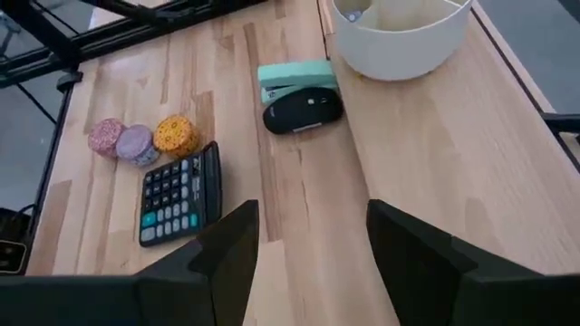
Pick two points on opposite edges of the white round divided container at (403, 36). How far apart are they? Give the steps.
Physical size ≈ 13.5 cm
Edge pixels: (336, 40), (461, 40)
Size in pixels = 461 - 336 = 125 px
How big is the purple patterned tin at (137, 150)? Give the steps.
Physical size ≈ 6.5 cm
Edge pixels: (129, 127), (142, 165)
Size in pixels = sqrt((142 - 129)^2 + (165 - 127)^2) = 40 px
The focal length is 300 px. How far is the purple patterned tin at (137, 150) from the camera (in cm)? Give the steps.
Distance from the camera = focal length * physical size / size in pixels = 300 * 6.5 / 40 = 48.8 cm
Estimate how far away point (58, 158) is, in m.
0.53
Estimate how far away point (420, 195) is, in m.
0.31
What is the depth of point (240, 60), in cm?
52.9
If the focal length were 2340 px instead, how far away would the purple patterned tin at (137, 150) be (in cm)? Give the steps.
Distance from the camera = focal length * physical size / size in pixels = 2340 * 6.5 / 40 = 380.2 cm
